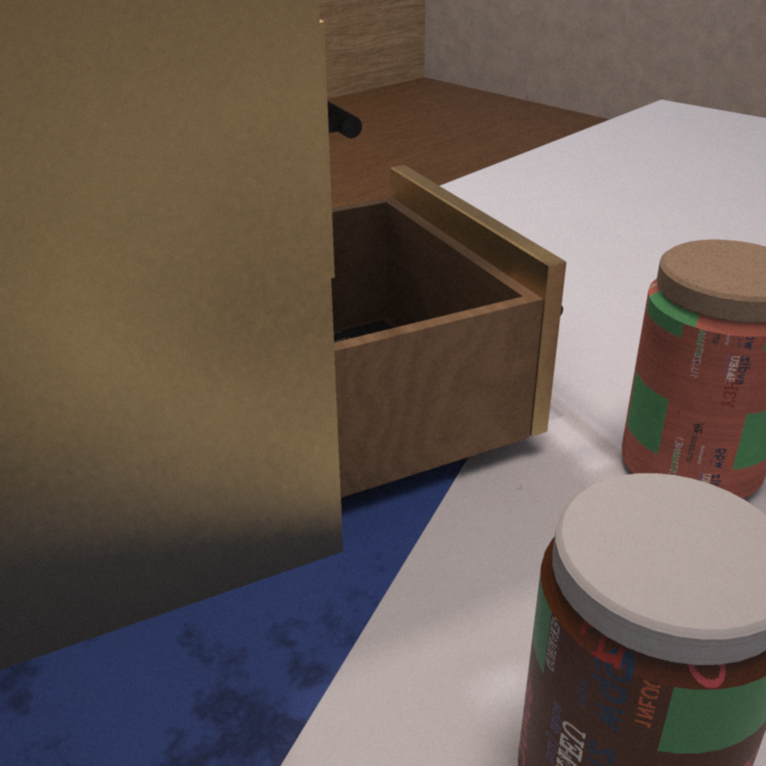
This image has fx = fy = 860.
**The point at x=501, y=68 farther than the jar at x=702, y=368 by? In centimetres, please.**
368.6 cm

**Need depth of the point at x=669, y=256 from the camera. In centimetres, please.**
47.2 cm

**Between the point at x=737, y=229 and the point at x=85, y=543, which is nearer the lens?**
the point at x=85, y=543

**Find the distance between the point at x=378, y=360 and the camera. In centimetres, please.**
45.0 cm

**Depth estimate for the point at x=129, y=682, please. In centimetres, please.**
39.7 cm

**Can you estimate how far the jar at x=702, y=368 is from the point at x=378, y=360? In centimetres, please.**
17.1 cm

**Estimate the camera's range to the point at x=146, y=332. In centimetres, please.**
35.6 cm

